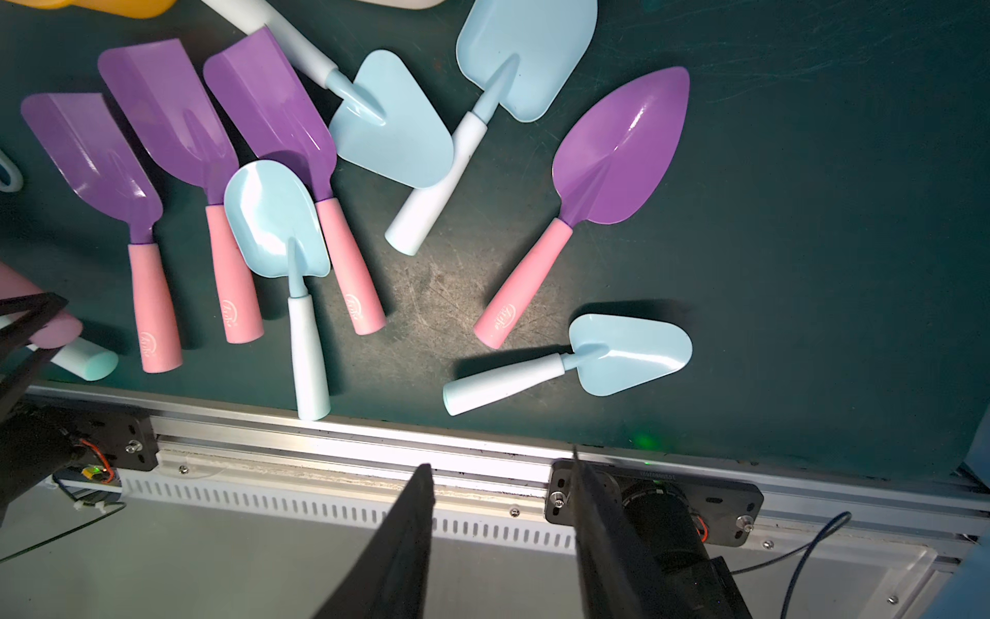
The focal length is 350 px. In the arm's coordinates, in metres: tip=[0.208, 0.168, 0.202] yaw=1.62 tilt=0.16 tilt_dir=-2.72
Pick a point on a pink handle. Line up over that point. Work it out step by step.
Pink handle: pixel (513, 297)
Spot straight below the gripper: (510, 289)
Offset right in the picture: about 0.002 m
Offset up in the picture: about -0.005 m
Picture right, in the arm's axes = (cos(yaw), sin(yaw)) = (cos(1.62), sin(1.62)) = (-0.049, 0.999)
Picture up, in the arm's axes = (-sin(yaw), cos(yaw)) = (-0.999, -0.049)
Move = offset right * picture right + offset up * picture up = 0.002 * (-0.049, 0.999) + (-0.005) * (-0.999, -0.049) = (0.005, 0.002) m
New position = tip + move = (0.208, 0.168) + (0.005, 0.002) = (0.213, 0.170) m
Distance to move = sqrt(0.005^2 + 0.002^2) = 0.005 m
Lined up already (within 0.02 m)? 0.005 < 0.02, so yes
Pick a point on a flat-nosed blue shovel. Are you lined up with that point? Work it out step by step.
Flat-nosed blue shovel: pixel (627, 351)
Spot straight below the gripper: (510, 289)
Offset right in the picture: about 0.095 m
Offset up in the picture: about -0.051 m
Picture right, in the arm's axes = (cos(yaw), sin(yaw)) = (cos(1.62), sin(1.62)) = (-0.049, 0.999)
Picture up, in the arm's axes = (-sin(yaw), cos(yaw)) = (-0.999, -0.049)
Move = offset right * picture right + offset up * picture up = 0.095 * (-0.049, 0.999) + (-0.051) * (-0.999, -0.049) = (0.046, 0.097) m
New position = tip + move = (0.208, 0.168) + (0.046, 0.097) = (0.254, 0.265) m
Distance to move = sqrt(0.046^2 + 0.097^2) = 0.107 m
Lined up (within 0.02 m)? 0.107 >= 0.02, so no
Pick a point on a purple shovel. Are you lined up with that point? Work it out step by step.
Purple shovel: pixel (613, 158)
Spot straight below the gripper: (510, 289)
Offset right in the picture: about 0.070 m
Offset up in the picture: about 0.086 m
Picture right, in the arm's axes = (cos(yaw), sin(yaw)) = (cos(1.62), sin(1.62)) = (-0.049, 0.999)
Picture up, in the arm's axes = (-sin(yaw), cos(yaw)) = (-0.999, -0.049)
Move = offset right * picture right + offset up * picture up = 0.070 * (-0.049, 0.999) + 0.086 * (-0.999, -0.049) = (-0.089, 0.066) m
New position = tip + move = (0.208, 0.168) + (-0.089, 0.066) = (0.119, 0.234) m
Distance to move = sqrt((-0.089)^2 + 0.066^2) = 0.111 m
Lined up (within 0.02 m)? 0.111 >= 0.02, so no
